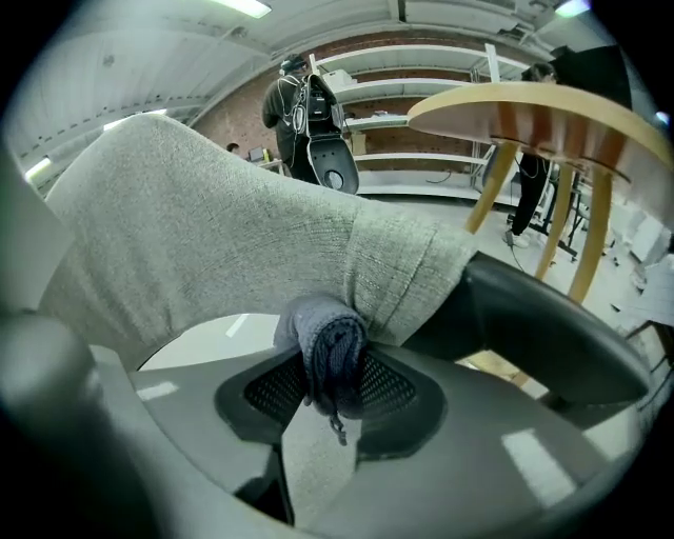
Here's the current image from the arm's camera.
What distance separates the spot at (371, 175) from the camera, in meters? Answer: Roughly 2.142 meters
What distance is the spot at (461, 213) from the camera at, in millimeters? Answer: Roughly 1409 millimeters
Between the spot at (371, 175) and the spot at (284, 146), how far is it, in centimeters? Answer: Roughly 156.2 centimeters
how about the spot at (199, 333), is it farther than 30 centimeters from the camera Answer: Yes
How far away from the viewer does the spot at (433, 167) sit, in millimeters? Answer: Roughly 1776 millimeters
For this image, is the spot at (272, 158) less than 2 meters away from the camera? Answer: No
